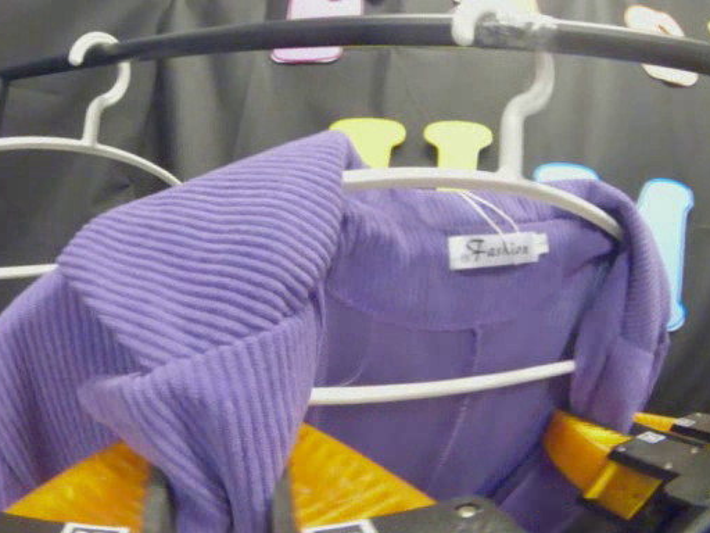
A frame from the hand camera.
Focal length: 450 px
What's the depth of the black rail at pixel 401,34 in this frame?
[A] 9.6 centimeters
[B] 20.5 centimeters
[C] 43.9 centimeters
[B] 20.5 centimeters
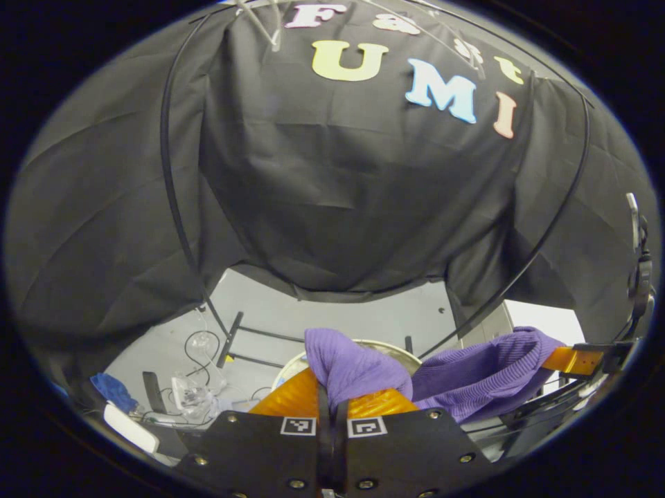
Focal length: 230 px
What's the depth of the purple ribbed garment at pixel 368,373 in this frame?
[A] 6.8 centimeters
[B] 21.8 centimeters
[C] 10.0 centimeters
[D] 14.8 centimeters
[C] 10.0 centimeters
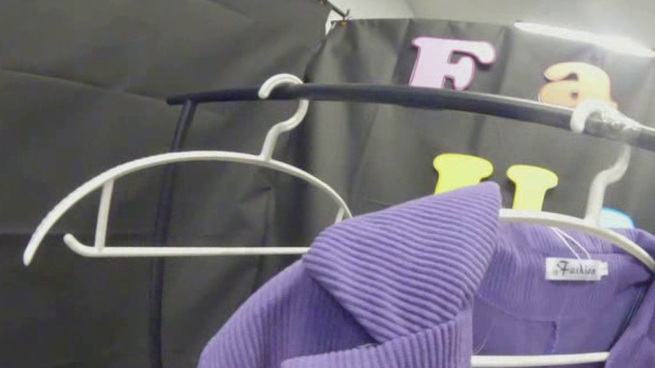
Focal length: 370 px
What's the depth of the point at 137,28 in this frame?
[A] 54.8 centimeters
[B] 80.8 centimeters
[B] 80.8 centimeters
